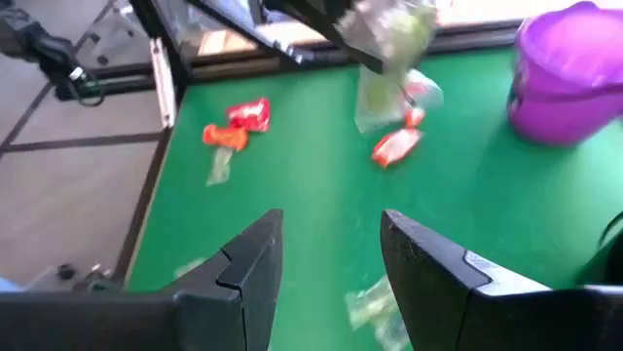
depth reading for the red candy packet at pixel 399,141 = 462 mm.
the orange-wrapped candy at pixel 228,136 observed depth = 512 mm.
the orange-wrapped candy at pixel 228,136 lateral displacement = Left: 143 mm.
the red candy packet at pixel 399,141 lateral side = Right.
